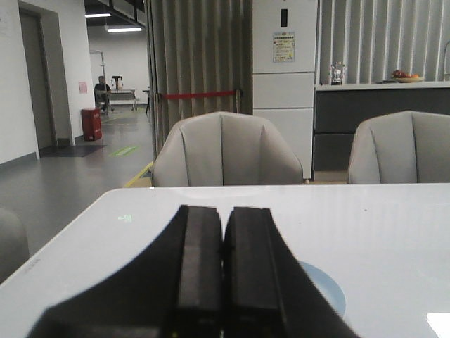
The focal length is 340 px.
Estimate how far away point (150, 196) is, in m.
0.866
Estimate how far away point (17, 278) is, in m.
0.524
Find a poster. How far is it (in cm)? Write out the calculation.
Position in the image: (283, 39)
Edges: (284, 32), (284, 61)
Span in pixels = 61 - 32 = 29 px
Actual span ≈ 24.0 cm
Depth = focal length · actual span / span in pixels = 340 · 24.0 / 29 = 281.4 cm
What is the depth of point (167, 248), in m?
0.088
